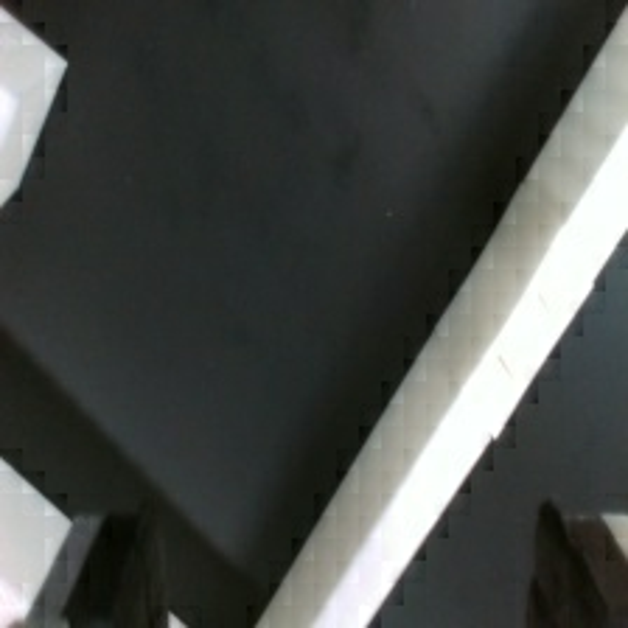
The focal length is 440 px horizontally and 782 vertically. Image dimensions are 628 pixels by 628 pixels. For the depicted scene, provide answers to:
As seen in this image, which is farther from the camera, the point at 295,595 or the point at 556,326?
the point at 295,595

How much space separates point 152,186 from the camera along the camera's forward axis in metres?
0.175

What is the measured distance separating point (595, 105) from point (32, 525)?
255mm

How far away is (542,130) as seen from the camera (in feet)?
0.608

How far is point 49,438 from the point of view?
0.651ft

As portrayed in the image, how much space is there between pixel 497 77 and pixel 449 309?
0.058 m

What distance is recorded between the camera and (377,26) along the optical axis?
6.63 inches

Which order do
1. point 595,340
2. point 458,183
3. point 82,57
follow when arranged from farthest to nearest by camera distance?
point 595,340 > point 458,183 > point 82,57

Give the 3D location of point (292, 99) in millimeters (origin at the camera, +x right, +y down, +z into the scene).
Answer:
(-10, -46, 172)

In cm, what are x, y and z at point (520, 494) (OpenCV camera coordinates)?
(10.6, 5.5, 23.5)

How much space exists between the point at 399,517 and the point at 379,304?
0.173 feet

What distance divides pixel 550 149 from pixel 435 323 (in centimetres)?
6.1

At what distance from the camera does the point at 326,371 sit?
0.670 feet

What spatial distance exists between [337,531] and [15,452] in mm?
147

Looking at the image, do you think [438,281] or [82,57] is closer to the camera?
[82,57]

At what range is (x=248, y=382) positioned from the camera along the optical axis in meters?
0.202

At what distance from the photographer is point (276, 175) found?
0.587 feet

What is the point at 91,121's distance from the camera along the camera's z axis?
16.7cm

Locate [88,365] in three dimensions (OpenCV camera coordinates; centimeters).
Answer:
(-9.9, 1.4, 19.2)

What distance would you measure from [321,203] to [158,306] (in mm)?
73

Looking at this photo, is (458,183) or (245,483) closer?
(458,183)

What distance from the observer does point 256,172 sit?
17.8 centimetres

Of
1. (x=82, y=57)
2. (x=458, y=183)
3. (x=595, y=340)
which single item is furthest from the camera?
(x=595, y=340)
